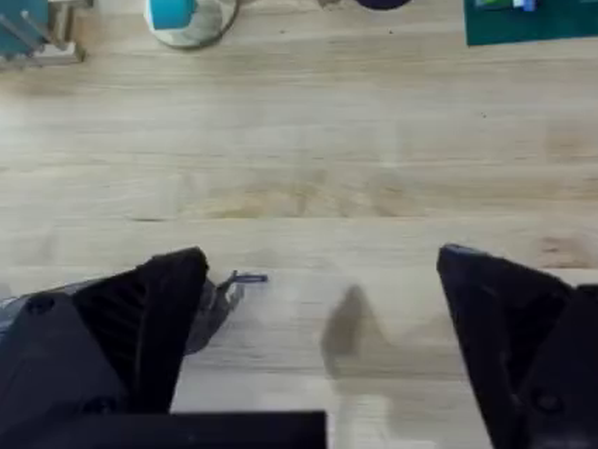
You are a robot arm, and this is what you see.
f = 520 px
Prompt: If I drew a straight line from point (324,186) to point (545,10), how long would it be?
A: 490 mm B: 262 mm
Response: B

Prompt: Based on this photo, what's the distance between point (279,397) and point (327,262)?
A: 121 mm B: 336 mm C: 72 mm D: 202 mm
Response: A

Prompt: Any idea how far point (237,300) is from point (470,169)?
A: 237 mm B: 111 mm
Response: A

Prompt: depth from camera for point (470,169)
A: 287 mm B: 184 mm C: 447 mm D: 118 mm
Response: C

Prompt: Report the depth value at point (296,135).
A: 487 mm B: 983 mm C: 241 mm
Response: A

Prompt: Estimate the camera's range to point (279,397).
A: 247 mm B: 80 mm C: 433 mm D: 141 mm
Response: C

